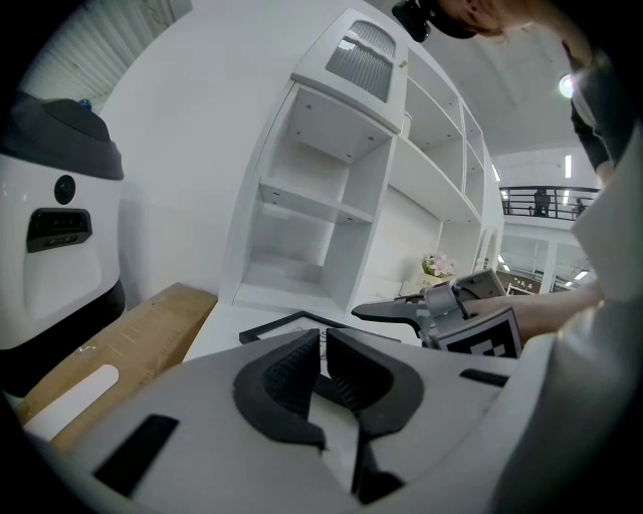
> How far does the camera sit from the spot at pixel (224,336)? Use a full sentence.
From the viewpoint of this photo, the spot at pixel (224,336) is 7.2 in away.
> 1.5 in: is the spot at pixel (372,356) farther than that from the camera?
yes
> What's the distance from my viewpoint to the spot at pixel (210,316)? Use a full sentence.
The z-distance from the camera to the spot at pixel (210,316) is 8.2 in.
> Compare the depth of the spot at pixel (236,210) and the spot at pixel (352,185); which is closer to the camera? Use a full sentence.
Measured from the camera, the closer of the spot at pixel (236,210) and the spot at pixel (352,185) is the spot at pixel (236,210).
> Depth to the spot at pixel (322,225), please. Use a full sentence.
The spot at pixel (322,225) is at a depth of 21.5 in.
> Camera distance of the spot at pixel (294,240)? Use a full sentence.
The range from the camera to the spot at pixel (294,240) is 20.8 in.
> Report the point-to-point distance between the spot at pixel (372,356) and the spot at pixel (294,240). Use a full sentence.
From the spot at pixel (372,356) to the spot at pixel (294,240) it is 19.2 in.
